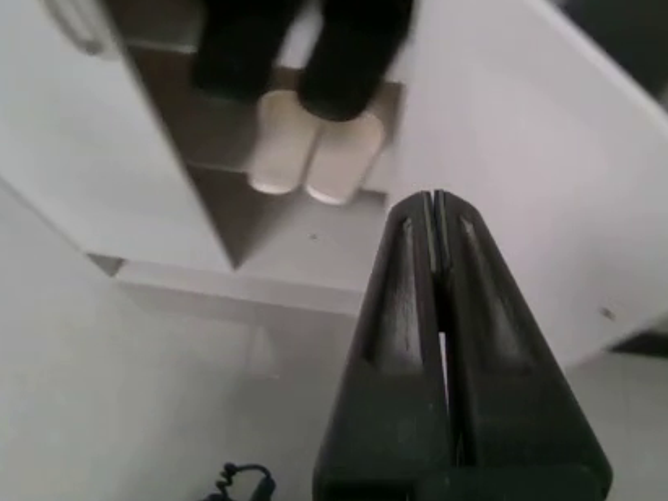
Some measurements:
[INFO] depth at point [143, 267]: 45 inches.
[INFO] depth to point [369, 127]: 29 inches.
[INFO] est. distance point [369, 127] to point [143, 267]: 24 inches.
[INFO] measured depth of point [351, 140]: 29 inches.
[INFO] measured depth of point [646, 348]: 42 inches.
[INFO] point [361, 80] distance from lens: 21 inches.
[INFO] lens-to-point [251, 121] distance: 31 inches.
